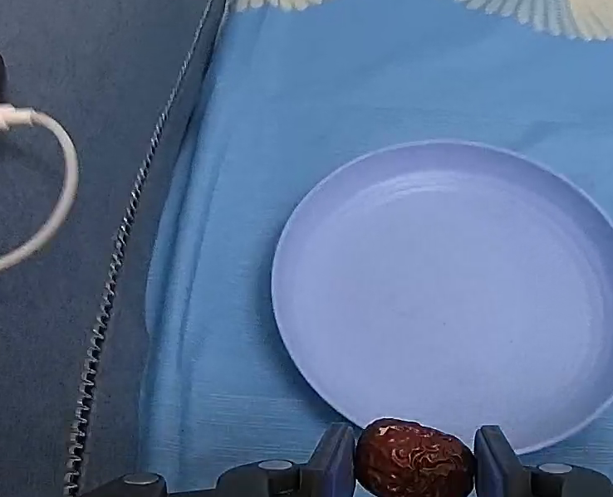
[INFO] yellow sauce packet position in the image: Can't see any yellow sauce packet
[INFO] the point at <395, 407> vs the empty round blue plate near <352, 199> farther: empty round blue plate near <352, 199>
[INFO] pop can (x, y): Not in view
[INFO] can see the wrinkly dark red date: Yes
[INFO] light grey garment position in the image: Not in this picture
